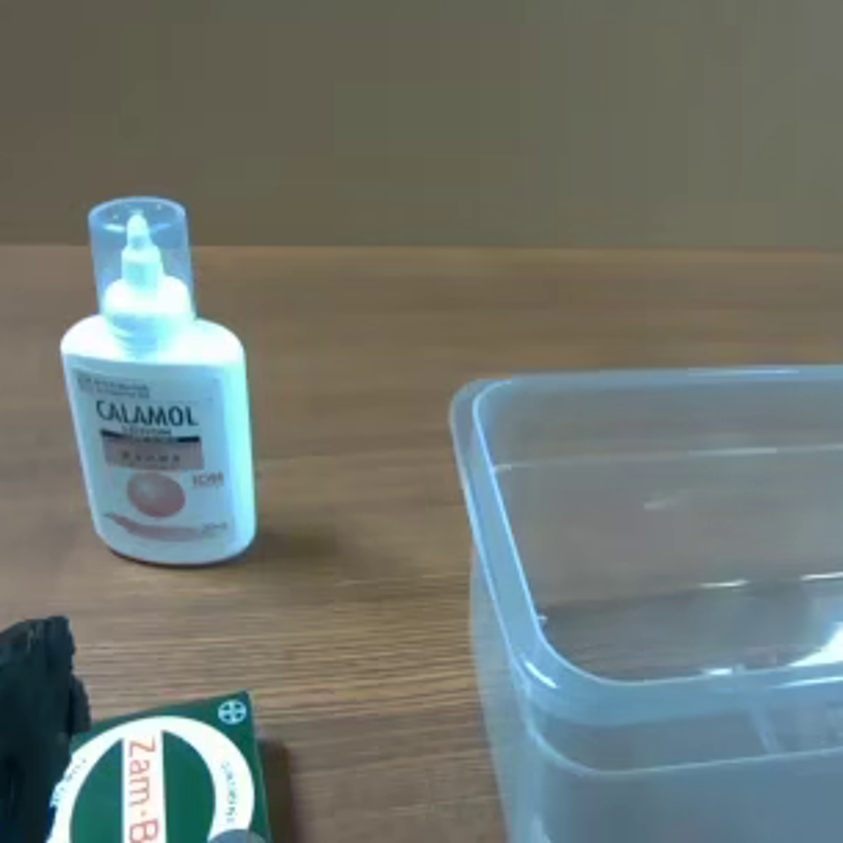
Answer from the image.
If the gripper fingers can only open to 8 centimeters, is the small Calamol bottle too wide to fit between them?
no
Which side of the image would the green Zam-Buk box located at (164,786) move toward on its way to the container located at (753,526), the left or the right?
right
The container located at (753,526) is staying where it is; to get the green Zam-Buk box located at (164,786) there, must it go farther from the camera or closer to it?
farther
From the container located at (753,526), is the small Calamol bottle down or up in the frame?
up
